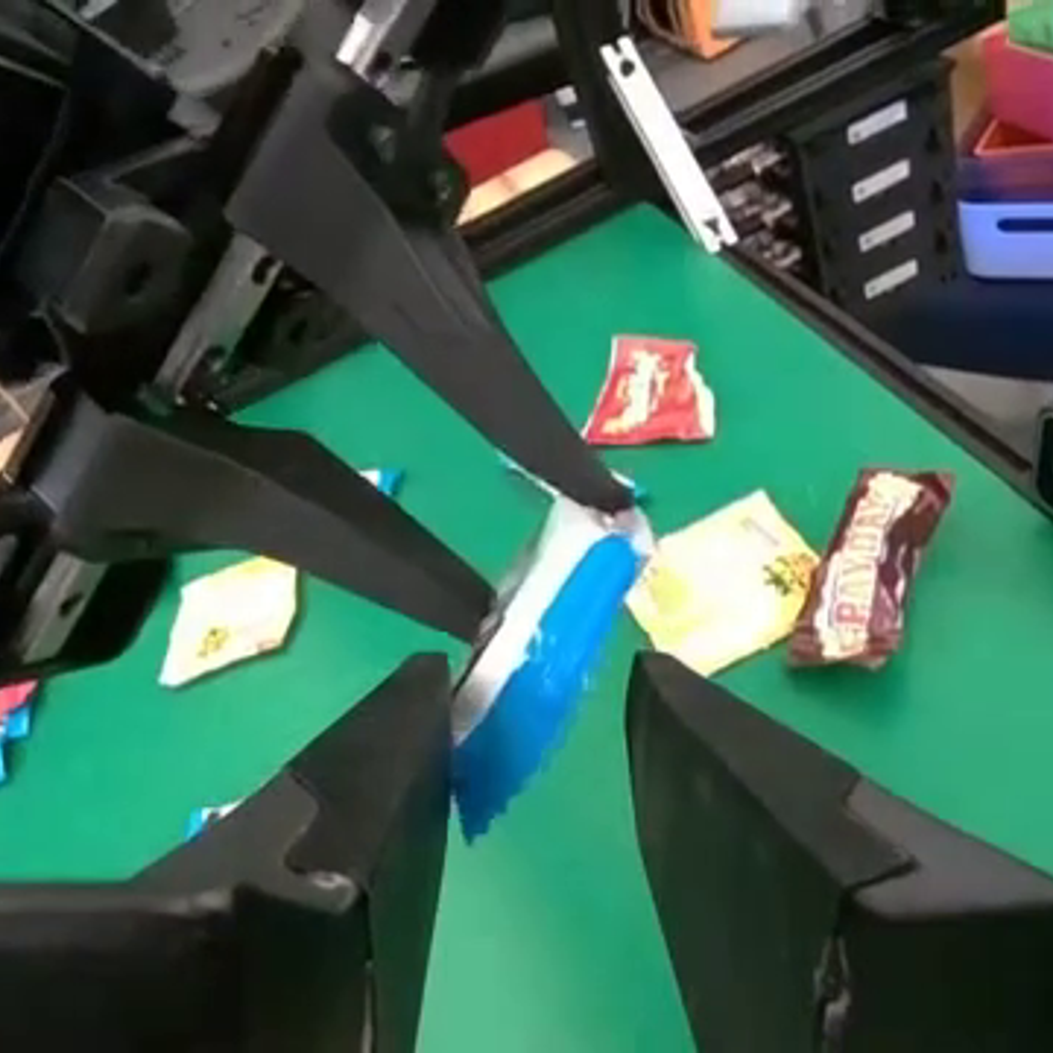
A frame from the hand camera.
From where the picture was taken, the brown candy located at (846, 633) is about 336 millimeters away.
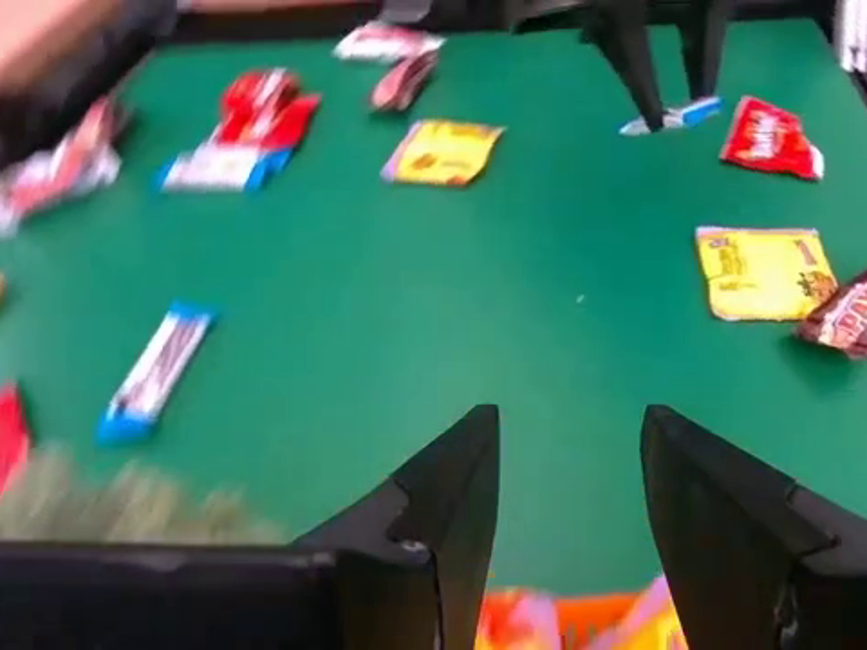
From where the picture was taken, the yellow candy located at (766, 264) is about 362 millimeters away.
